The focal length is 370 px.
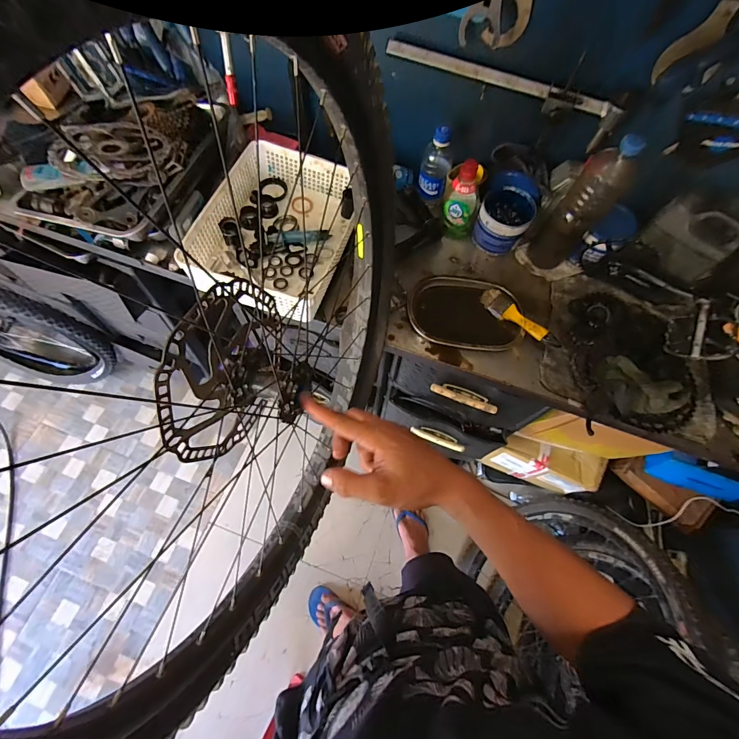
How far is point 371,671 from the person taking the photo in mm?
395

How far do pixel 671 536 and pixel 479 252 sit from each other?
3.204ft

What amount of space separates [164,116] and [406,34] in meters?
0.499

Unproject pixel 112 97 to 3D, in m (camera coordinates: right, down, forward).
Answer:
(-0.525, -0.556, 0.754)

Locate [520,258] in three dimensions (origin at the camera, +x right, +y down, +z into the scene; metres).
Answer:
(0.319, -0.233, 0.780)

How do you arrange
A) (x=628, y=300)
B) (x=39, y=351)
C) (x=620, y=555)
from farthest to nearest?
(x=39, y=351) > (x=620, y=555) > (x=628, y=300)

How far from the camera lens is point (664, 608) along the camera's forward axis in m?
0.819

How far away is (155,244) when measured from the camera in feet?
2.472

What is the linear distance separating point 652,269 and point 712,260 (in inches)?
3.25

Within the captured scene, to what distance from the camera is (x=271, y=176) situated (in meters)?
0.768

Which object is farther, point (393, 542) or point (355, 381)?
point (393, 542)

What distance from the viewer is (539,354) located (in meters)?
0.687

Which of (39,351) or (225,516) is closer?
(225,516)

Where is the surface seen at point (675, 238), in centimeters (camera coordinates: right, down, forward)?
(53.1, -22.7, 64.0)

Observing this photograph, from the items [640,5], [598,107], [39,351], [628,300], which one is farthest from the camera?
[39,351]

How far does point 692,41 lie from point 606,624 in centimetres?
71.6

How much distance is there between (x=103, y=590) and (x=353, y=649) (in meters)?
1.214

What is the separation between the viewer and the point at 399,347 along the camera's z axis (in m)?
0.675

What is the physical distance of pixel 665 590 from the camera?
0.830 metres

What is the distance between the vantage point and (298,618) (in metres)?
1.248

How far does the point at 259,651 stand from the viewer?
1.174 m

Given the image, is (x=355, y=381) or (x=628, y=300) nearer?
(x=355, y=381)

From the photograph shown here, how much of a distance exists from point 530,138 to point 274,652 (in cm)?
155.2
